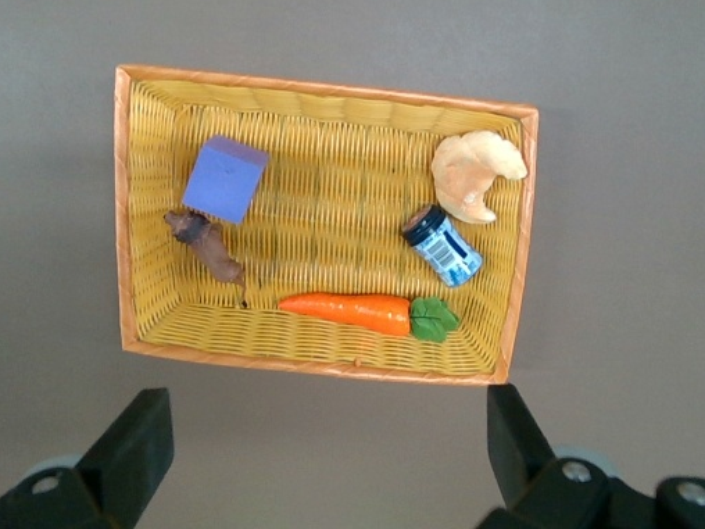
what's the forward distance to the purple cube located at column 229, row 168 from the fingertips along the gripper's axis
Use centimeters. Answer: 34.7 centimeters forward.
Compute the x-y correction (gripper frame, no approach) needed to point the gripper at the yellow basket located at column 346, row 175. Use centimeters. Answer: It's 0.7 centimeters left and 3.6 centimeters up in the gripper's frame.
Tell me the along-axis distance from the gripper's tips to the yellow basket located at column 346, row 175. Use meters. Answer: 0.409 meters forward.
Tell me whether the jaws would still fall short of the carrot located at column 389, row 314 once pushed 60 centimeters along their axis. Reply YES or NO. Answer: NO.
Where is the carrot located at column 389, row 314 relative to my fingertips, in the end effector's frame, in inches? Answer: The fingertips will meet the carrot located at column 389, row 314 after a gripper-frame move of 1.5 inches right, 4.2 inches down and 15.2 inches forward.
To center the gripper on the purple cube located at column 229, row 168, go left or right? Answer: That's left.
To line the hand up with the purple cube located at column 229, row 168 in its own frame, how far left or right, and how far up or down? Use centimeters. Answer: The in-plane displacement from the gripper axis to the purple cube located at column 229, row 168 amounts to 11.4 centimeters left and 4.7 centimeters up.
